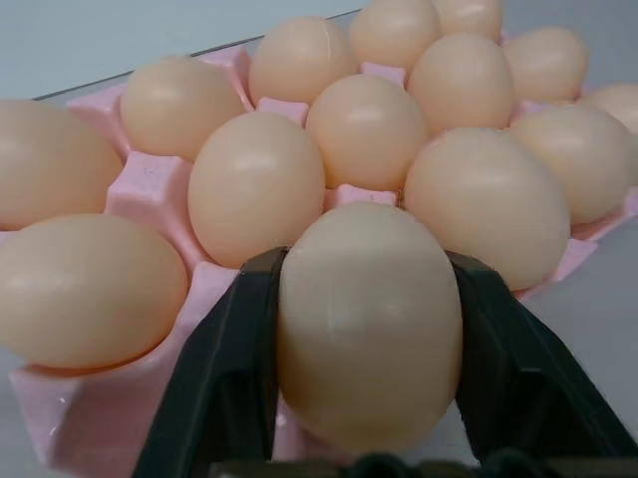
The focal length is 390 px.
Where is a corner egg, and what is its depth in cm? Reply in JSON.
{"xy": [257, 178], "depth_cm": 9.9}
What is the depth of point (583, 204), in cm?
11.8
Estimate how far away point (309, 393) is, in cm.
7.3
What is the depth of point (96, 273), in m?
0.09
